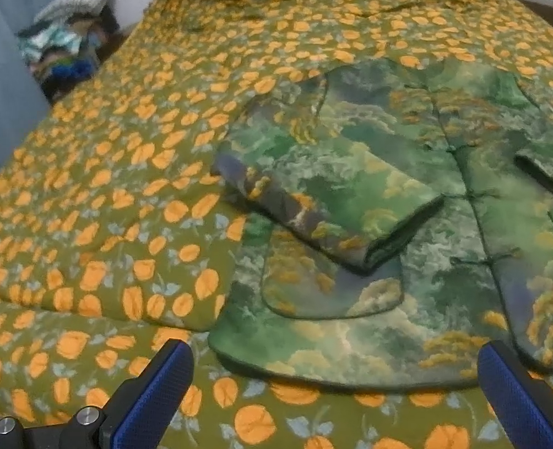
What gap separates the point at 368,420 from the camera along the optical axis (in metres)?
0.254

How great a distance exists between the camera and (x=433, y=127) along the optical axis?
1.594 ft

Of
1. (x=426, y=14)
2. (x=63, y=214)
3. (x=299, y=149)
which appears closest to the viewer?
(x=299, y=149)

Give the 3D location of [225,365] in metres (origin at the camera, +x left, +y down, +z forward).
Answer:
(0.055, 0.138, 0.319)

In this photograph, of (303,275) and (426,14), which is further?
(426,14)

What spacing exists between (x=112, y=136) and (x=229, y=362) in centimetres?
61.8

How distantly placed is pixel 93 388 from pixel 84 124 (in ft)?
2.546

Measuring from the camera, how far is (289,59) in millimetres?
769

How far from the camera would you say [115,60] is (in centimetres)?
120.1

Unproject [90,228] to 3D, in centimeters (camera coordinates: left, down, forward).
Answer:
(31.7, 0.2, 51.7)

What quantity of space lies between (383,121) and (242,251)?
30.7 centimetres

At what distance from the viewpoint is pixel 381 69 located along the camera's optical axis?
610mm

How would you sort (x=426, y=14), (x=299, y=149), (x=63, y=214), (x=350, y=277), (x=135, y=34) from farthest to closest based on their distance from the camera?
(x=135, y=34)
(x=426, y=14)
(x=63, y=214)
(x=299, y=149)
(x=350, y=277)

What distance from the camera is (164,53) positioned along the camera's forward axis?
1.070 metres

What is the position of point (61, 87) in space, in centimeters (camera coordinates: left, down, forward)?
(129.4, -81.0, 160.2)

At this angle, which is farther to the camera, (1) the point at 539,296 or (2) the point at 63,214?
(2) the point at 63,214

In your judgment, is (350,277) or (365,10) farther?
(365,10)

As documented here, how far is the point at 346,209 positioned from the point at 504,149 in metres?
0.275

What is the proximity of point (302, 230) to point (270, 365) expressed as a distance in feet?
0.490

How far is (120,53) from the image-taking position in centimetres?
126.3

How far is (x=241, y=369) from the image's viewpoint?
30.8cm

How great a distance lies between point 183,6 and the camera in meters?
1.402

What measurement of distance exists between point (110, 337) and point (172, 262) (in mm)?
128
